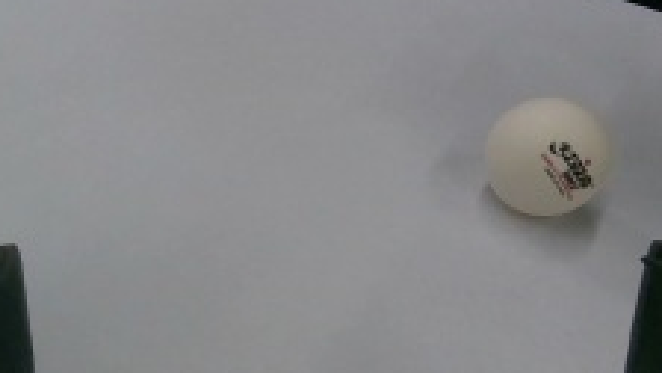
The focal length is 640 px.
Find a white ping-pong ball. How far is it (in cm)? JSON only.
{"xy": [548, 146], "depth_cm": 20.0}
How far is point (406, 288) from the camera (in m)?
0.195
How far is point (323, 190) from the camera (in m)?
0.227
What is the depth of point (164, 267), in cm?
19.2
